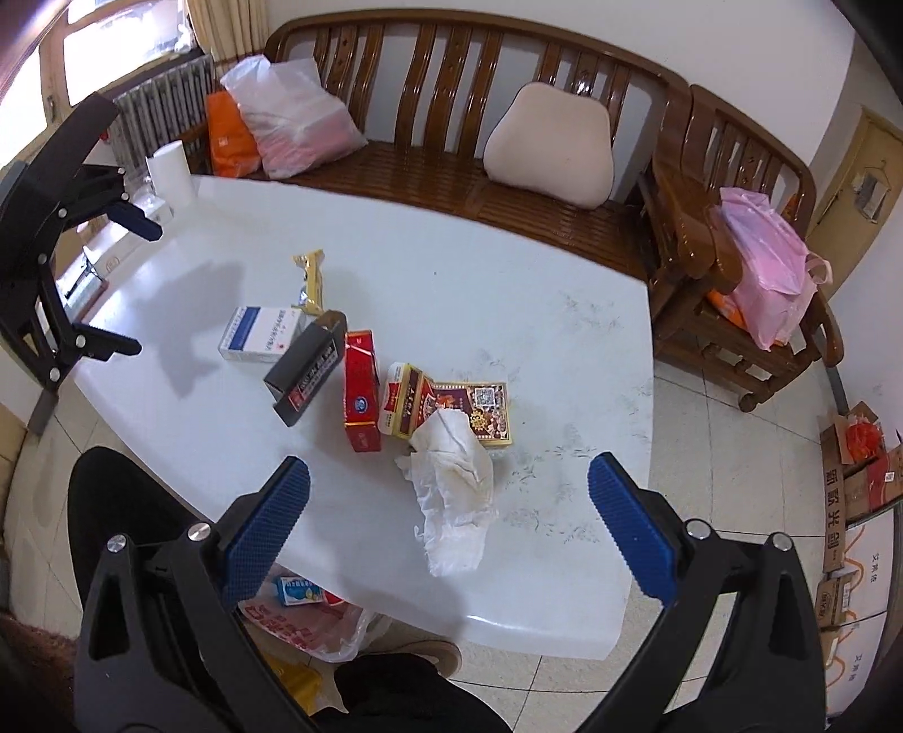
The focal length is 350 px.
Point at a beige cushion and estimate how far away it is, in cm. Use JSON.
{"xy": [550, 144], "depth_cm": 88.4}
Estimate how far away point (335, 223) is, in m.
0.460
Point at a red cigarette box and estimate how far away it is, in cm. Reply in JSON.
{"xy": [362, 380], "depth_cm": 26.2}
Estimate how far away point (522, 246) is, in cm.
46.9
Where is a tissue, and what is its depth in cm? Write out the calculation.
Location: (450, 469)
Edge pixels: (418, 499), (493, 480)
Apparent size = √((493 − 418)² + (499 − 480)²) = 77 px
Real size ≈ 6.0 cm
Depth = focal length × real size / apparent size = 350 × 6.0 / 77 = 27.3 cm
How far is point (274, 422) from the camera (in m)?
0.290
